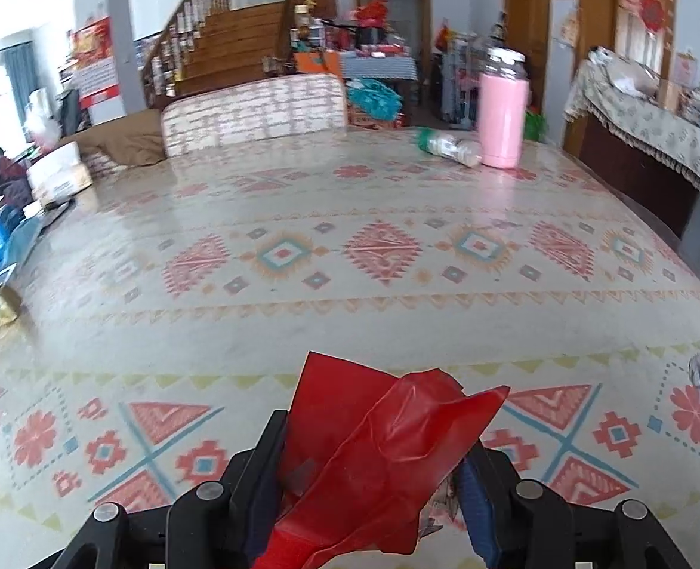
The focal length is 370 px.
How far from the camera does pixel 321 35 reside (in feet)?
8.257

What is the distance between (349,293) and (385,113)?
243.4cm

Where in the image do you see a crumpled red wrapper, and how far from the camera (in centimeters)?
[380, 464], 9.1 centimeters

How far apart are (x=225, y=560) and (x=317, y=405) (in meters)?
0.057

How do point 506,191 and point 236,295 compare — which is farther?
point 506,191

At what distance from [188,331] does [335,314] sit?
11.7cm

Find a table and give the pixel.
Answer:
(311, 296)

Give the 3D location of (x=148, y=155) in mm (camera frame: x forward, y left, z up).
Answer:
(721, 465, 307)

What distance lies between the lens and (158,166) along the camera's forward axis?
0.685m

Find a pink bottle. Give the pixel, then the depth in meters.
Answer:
[501,105], 0.448 meters

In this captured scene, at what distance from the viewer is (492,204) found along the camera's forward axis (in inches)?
16.05

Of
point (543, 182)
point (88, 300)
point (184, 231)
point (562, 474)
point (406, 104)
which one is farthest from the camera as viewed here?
point (406, 104)

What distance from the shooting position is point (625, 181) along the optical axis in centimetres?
115.6

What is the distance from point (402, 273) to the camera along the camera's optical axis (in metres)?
0.307

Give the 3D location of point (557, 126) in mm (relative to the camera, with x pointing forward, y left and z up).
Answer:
(2425, -1633, 1322)

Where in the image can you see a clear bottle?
(445, 146)

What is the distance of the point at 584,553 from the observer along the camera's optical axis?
0.052 meters

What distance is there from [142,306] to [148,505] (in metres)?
0.191

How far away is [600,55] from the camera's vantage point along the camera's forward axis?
45.10 inches

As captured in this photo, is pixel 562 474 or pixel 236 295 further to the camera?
pixel 236 295

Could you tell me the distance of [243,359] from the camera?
0.242 m
